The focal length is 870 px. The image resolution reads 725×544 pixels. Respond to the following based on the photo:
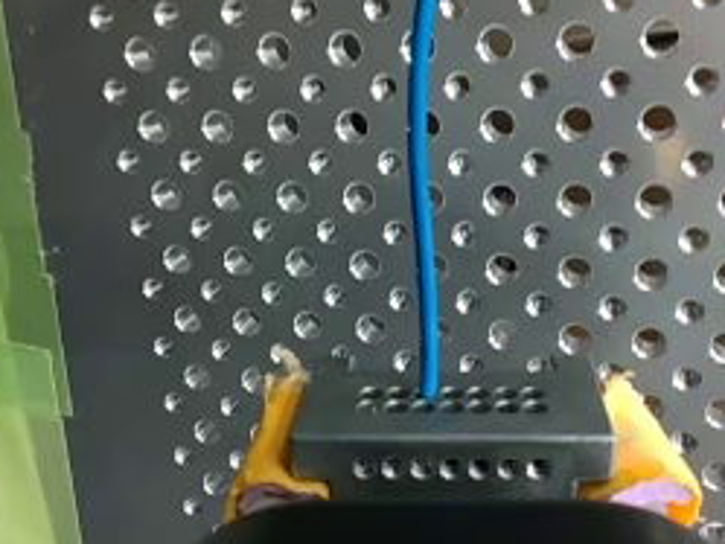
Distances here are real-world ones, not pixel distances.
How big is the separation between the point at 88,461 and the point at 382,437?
22.8cm

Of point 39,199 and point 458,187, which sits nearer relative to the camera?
point 458,187

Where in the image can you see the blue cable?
(420, 164)

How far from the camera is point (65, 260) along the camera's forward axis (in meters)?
0.285

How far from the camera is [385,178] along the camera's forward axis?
0.241 meters

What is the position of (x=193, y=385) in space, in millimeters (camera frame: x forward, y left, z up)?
(288, 54, -37)

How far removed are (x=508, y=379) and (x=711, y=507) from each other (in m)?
0.154

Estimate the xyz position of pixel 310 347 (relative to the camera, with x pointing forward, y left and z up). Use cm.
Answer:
(26.8, 1.6, -2.3)

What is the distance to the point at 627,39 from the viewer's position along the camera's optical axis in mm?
209

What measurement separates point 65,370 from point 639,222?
193 millimetres

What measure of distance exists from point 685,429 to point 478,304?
0.222 ft

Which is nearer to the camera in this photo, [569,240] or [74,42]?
[569,240]

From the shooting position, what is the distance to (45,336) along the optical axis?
0.979ft

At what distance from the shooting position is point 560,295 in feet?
0.777

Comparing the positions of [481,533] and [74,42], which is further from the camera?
[74,42]

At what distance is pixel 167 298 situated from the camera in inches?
10.93

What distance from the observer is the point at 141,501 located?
1.023 feet

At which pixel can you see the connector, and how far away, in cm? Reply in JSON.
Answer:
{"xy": [452, 423], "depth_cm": 11.4}

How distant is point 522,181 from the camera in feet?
0.751
